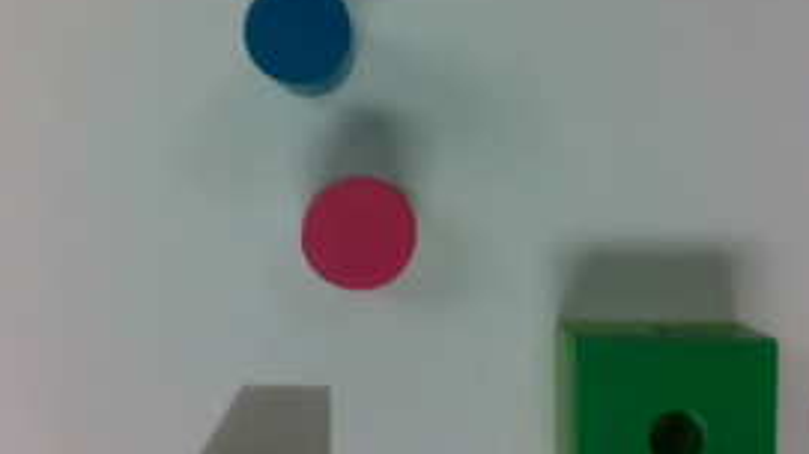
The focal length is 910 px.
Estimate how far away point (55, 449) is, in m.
0.303
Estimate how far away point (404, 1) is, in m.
0.300
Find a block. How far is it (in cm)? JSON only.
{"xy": [667, 416], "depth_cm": 29.6}
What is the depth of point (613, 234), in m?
0.302
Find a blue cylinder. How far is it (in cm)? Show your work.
Pixel: (300, 34)
Opposite edges: (246, 35), (350, 35)
Span in the image = 350 - 246 = 104 px
Physical span ≈ 2.8 cm
Depth = focal length · physical span / span in the image = 910 · 2.8 / 104 = 24.5 cm
